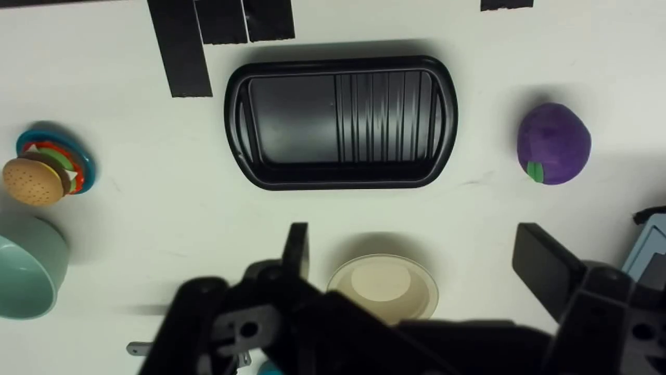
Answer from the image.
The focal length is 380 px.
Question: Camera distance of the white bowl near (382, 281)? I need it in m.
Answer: The white bowl near (382, 281) sits about 0.574 meters away.

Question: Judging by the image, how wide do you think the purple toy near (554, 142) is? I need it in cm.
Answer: Approximately 8.2 centimeters.

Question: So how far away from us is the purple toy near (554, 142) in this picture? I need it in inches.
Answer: It's 15.4 inches away.

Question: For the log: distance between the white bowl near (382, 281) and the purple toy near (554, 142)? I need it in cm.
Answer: Just about 30.3 centimeters.

